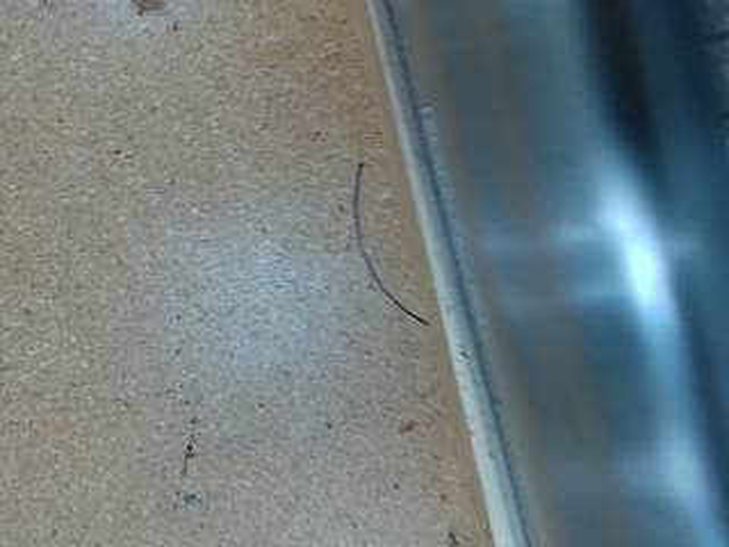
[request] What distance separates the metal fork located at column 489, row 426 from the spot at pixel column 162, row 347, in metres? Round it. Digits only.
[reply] metal fork not visible
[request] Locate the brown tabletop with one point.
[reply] column 183, row 274
